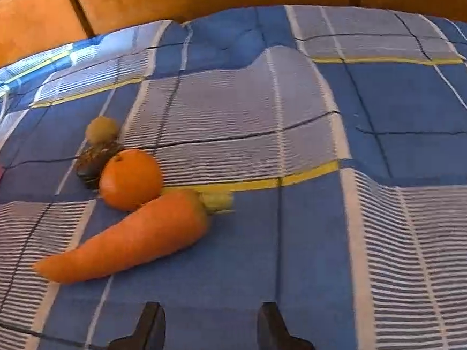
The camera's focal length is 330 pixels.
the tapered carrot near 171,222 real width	2.6 centimeters
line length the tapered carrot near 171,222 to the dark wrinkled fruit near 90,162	9.7 centimeters
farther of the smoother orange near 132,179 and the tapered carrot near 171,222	the smoother orange
